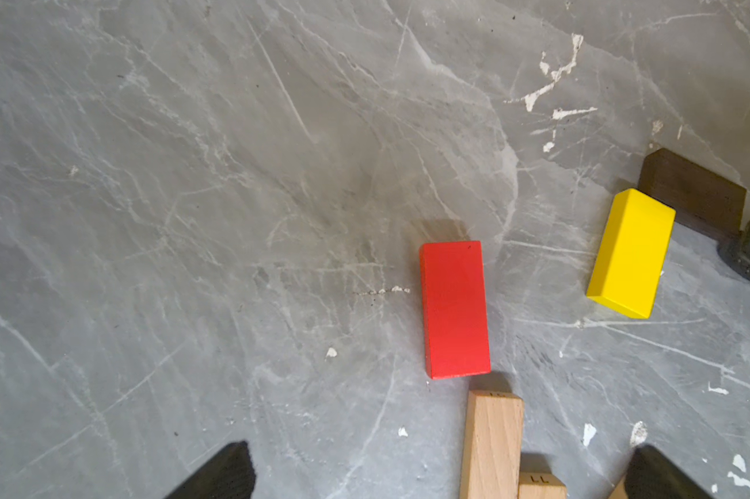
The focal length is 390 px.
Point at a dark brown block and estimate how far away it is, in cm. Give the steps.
Pixel: (703, 197)
Endpoints: (678, 222), (705, 168)
Size in pixels = sqrt((705 - 678)^2 + (222 - 168)^2) = 60 px
True size: about 3.3 cm
Depth = focal length * true size / size in pixels = 390 * 3.3 / 60 = 21.4 cm
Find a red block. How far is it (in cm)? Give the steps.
Pixel: (454, 298)
Endpoints: (423, 311), (485, 308)
Size in pixels = sqrt((485 - 423)^2 + (311 - 308)^2) = 62 px
True size: about 3.0 cm
Depth = focal length * true size / size in pixels = 390 * 3.0 / 62 = 18.9 cm
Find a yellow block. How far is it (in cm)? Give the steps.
Pixel: (623, 288)
Endpoints: (616, 310), (649, 196)
Size in pixels = sqrt((649 - 616)^2 + (310 - 196)^2) = 119 px
True size: about 6.2 cm
Depth = focal length * true size / size in pixels = 390 * 6.2 / 119 = 20.3 cm
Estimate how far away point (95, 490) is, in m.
0.161
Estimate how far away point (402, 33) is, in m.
0.213
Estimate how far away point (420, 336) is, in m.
0.195
